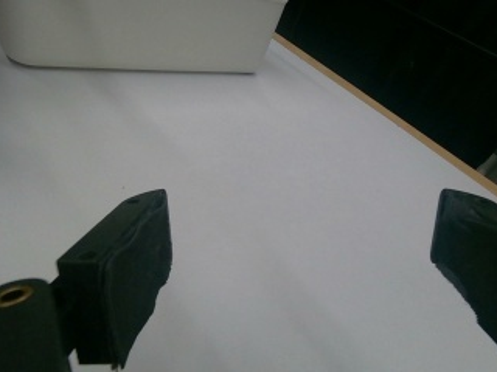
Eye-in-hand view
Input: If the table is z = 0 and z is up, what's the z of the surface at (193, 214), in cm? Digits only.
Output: 0.0
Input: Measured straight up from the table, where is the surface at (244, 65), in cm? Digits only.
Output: 1.6
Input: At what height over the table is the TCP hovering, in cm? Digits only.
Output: 9.0
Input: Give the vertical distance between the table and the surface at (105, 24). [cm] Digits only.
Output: 4.6
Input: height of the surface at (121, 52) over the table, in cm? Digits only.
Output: 2.2
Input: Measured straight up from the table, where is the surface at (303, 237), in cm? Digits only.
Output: 0.0
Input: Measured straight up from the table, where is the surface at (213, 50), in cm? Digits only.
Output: 3.2
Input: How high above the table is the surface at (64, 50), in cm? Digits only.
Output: 2.0
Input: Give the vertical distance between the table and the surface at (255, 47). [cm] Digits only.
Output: 3.9
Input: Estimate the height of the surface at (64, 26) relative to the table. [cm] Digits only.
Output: 4.0
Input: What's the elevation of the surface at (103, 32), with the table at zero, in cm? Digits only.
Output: 3.9
